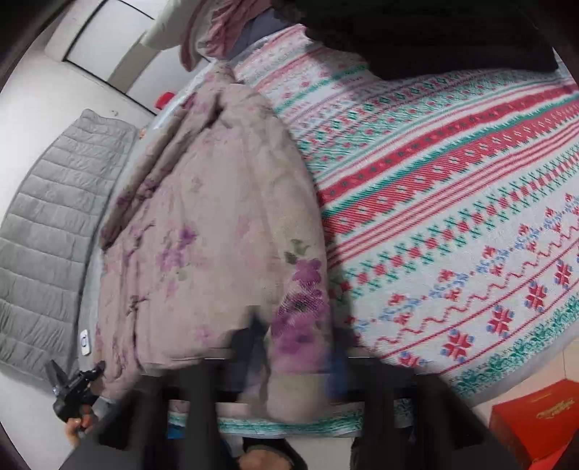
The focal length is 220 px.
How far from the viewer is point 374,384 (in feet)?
0.212

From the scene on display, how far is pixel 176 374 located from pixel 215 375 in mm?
16

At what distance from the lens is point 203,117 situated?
0.960ft

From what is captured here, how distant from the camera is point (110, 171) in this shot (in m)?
0.955

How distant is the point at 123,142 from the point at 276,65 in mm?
1424

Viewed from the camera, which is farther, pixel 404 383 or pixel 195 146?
pixel 195 146

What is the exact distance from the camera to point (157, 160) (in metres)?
0.332

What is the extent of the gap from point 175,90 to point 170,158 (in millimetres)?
2112

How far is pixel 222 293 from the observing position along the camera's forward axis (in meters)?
0.162

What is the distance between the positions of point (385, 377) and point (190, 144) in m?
0.381

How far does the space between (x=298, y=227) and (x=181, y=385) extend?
0.331 ft

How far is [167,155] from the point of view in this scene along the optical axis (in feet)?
1.035

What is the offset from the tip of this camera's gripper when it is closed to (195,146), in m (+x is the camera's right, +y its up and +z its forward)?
(-0.146, 0.199, 0.160)

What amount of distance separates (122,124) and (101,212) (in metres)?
0.880

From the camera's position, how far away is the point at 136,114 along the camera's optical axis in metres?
1.490

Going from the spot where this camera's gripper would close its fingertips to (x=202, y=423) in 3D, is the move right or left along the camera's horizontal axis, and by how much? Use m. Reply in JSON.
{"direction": "left", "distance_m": 0.027}

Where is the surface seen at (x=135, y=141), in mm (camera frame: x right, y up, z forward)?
(-1136, 827, 1189)

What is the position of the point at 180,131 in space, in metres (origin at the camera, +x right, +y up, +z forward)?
(-0.199, 0.221, 0.324)

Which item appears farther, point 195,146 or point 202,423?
point 195,146

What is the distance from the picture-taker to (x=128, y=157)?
43.06 inches

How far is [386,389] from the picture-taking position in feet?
0.203

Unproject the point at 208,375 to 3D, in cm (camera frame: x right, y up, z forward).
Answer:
(-3.0, -4.4, 6.8)

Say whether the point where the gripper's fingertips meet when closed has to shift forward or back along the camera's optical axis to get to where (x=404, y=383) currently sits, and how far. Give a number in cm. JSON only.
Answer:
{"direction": "back", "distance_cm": 6.6}
